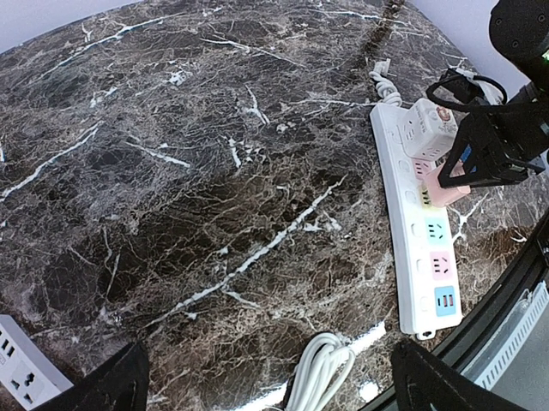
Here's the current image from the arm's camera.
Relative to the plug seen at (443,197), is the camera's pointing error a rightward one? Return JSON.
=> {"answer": "no"}
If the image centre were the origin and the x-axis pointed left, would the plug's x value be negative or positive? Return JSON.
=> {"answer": "negative"}
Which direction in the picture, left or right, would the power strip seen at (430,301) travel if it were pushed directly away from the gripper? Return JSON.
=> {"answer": "right"}
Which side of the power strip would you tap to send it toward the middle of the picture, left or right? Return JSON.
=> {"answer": "right"}
